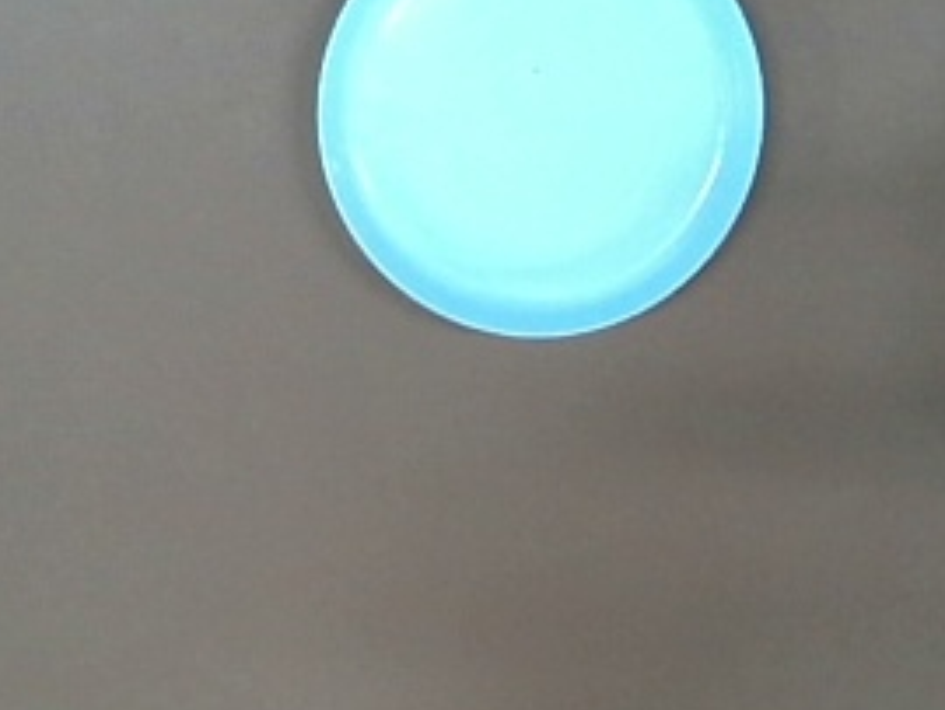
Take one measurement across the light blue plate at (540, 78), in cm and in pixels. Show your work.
Physical size ≈ 18.3 cm
Edge pixels: (320, 113), (761, 113)
Apparent size = 761 − 320 = 441 px
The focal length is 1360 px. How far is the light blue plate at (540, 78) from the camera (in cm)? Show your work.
Depth = focal length × physical size / apparent size = 1360 × 18.3 / 441 = 56.4 cm
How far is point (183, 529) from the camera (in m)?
0.623
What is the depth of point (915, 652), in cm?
64.0
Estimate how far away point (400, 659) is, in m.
0.639
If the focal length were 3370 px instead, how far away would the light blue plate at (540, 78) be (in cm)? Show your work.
Depth = focal length × physical size / apparent size = 3370 × 18.3 / 441 = 139.8 cm
